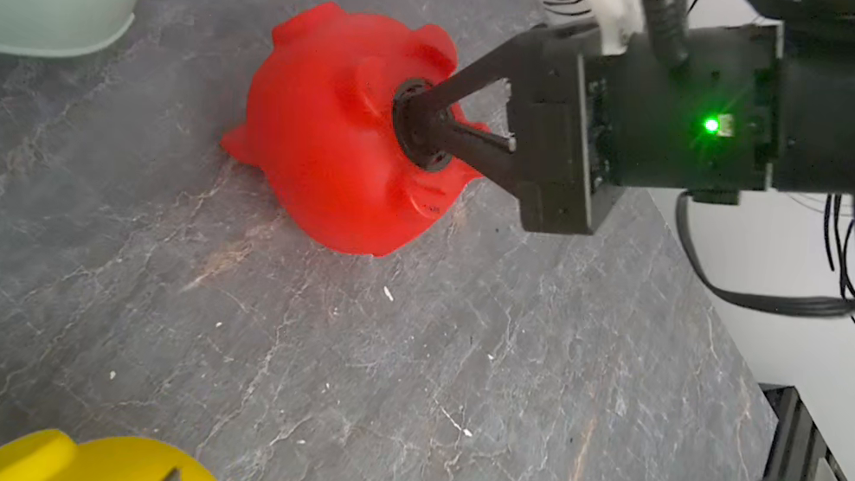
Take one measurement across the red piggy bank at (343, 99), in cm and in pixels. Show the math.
True size ≈ 11.8 cm
Opposite edges: (275, 28), (448, 208)
Size in the image = √((448 - 275)² + (208 - 28)²) = 250 px
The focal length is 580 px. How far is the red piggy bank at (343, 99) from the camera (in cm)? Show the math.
Distance from the camera = focal length × true size / size in the image = 580 × 11.8 / 250 = 27.4 cm
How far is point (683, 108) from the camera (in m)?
0.20
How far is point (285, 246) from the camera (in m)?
0.31
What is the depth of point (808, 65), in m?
0.18
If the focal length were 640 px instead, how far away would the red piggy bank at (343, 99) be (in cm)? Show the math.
Distance from the camera = focal length × true size / size in the image = 640 × 11.8 / 250 = 30.2 cm
